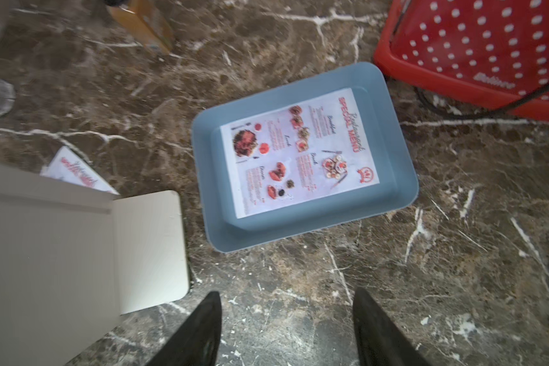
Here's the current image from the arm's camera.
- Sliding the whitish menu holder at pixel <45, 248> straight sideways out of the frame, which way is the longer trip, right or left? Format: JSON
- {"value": "right"}
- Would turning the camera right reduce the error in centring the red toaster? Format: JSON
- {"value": "yes"}
